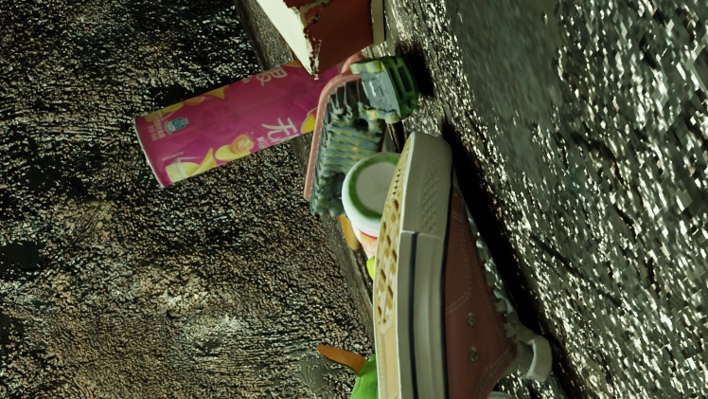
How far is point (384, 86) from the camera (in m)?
0.565
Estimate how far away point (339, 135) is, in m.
0.710
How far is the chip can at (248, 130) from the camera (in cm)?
81.4
